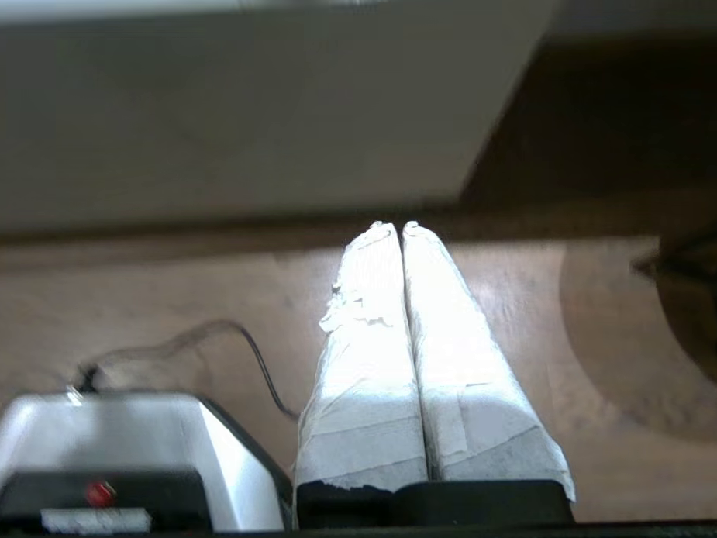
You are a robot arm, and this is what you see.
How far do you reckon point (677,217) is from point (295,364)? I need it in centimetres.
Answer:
81.6 centimetres
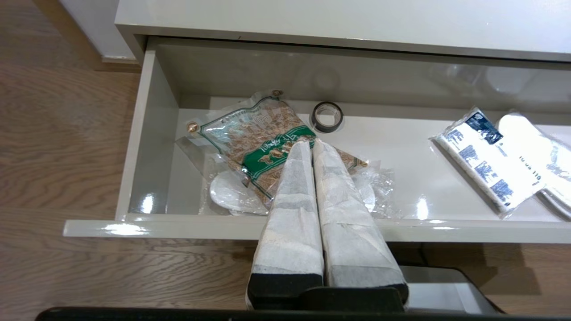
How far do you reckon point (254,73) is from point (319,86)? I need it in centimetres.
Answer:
13.0 centimetres
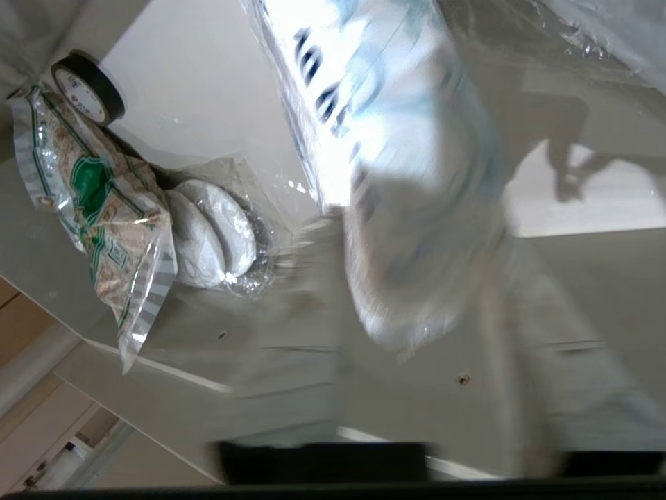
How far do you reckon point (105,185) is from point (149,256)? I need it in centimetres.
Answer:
8.2 centimetres
